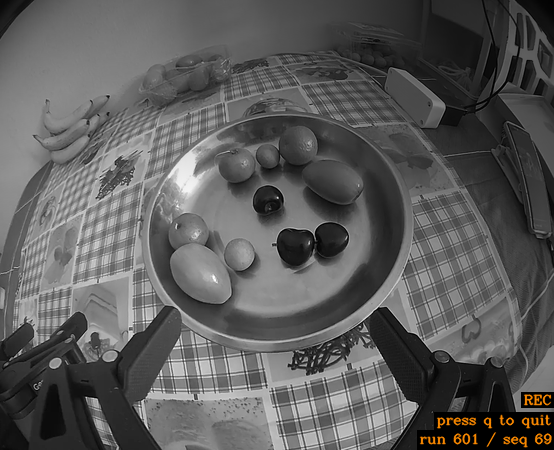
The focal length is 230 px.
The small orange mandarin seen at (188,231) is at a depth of 7.1 inches.
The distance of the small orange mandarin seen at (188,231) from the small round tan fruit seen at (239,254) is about 2.0 inches.
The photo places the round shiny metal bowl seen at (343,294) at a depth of 6.3 inches.
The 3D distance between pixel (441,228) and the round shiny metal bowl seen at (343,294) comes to 4.8 inches.
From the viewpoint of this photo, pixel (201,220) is 7.5 inches away.
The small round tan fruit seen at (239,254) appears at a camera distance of 6.7 inches.
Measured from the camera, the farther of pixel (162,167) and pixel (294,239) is pixel (162,167).
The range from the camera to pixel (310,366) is 5.5 inches.
